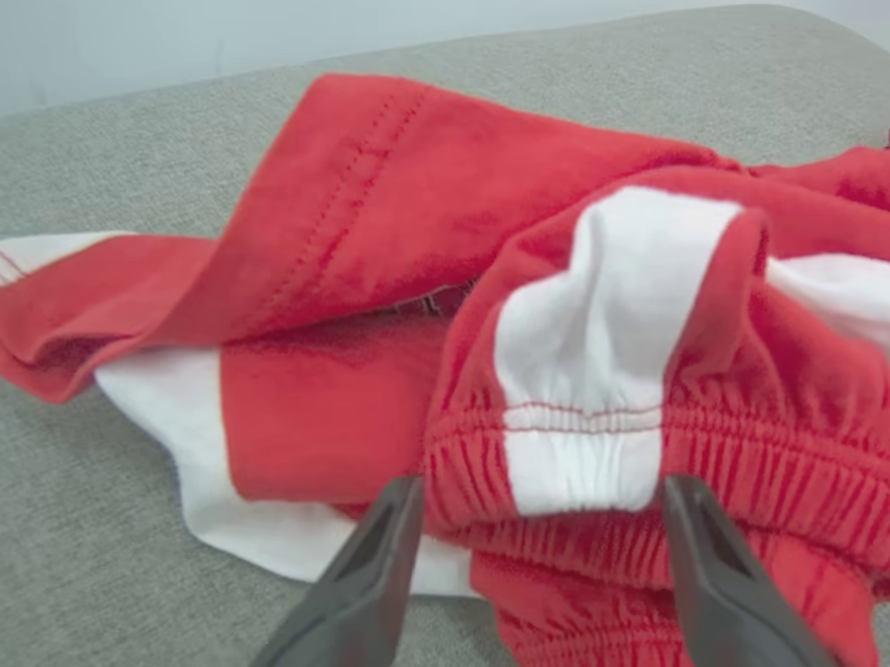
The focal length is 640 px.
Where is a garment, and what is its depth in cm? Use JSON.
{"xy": [522, 308], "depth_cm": 9.0}
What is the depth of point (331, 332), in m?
0.12
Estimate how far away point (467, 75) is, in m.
0.30
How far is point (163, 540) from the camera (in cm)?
13.1
